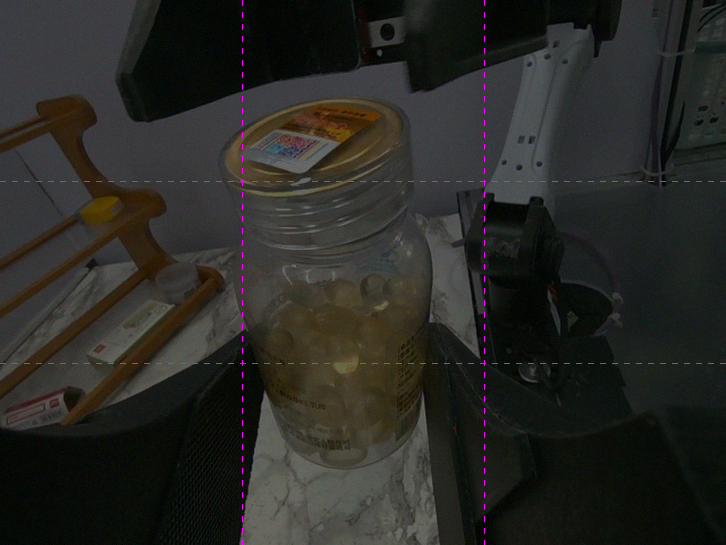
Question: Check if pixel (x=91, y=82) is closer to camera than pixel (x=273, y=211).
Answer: No

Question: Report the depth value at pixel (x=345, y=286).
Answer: Looks like 9.4 cm.

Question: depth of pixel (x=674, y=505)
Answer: Close to 3.6 cm.

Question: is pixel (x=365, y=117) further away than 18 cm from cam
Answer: No

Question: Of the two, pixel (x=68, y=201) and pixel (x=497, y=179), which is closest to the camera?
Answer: Pixel (x=497, y=179) is the nearer one.

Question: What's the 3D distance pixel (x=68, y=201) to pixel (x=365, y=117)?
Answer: Straight line: 93.7 cm.

